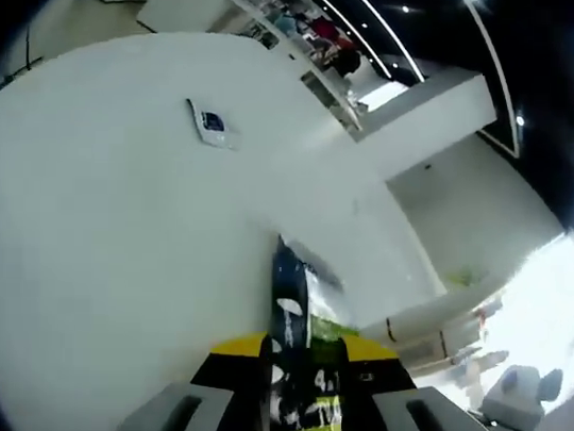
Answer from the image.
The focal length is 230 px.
How far is the surface at (361,238) from me, looking through this camera? (in m) Roughly is fine. Format: JSON
Answer:
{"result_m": 0.3}
Which one is more in the foreground, the surface at (325,224) or the surface at (364,193)? Format: JSON
Answer:
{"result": "surface at (325,224)"}
Checking: how far is the surface at (367,129) from the surface at (465,237)? (in m) Roughly is fine. Format: JSON
Answer:
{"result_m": 1.8}
How far off is the surface at (299,43) from whoever took this picture? (in m) Roughly is fine. Format: JSON
Answer:
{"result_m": 3.1}
I'd like to know the distance between the surface at (414,179) and the surface at (299,43). (in m) Roughly is fine. Format: JSON
Answer:
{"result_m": 3.0}
Tell me which of the surface at (414,179) and the surface at (465,237) sits nearer to the lens. Format: JSON
Answer:
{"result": "surface at (465,237)"}
